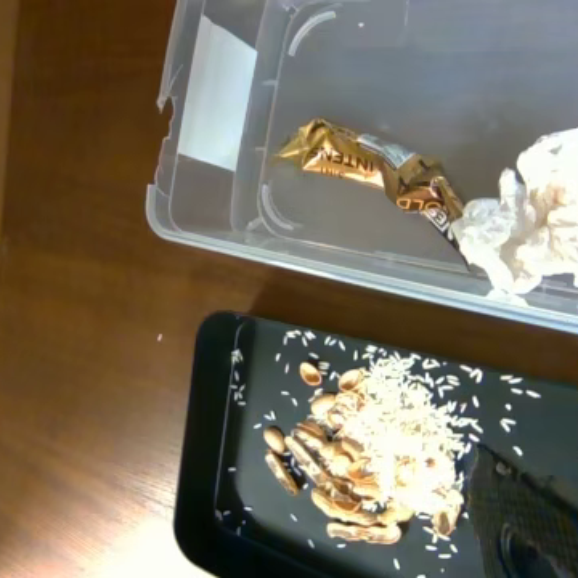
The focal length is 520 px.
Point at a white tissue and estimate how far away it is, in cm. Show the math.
Location: (554, 211)
Opposite edges: (514, 303), (561, 131)
Apparent size = √((561 − 514)² + (303 − 131)²) = 178 px
Actual size ≈ 8.6 cm
Depth = focal length × actual size / apparent size = 520 × 8.6 / 178 = 25.1 cm
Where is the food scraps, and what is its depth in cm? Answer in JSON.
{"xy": [370, 458], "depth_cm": 33.1}
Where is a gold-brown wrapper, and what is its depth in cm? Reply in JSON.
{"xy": [370, 166], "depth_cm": 31.9}
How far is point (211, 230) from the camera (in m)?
0.336
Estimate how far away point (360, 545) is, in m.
0.346
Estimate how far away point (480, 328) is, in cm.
30.7
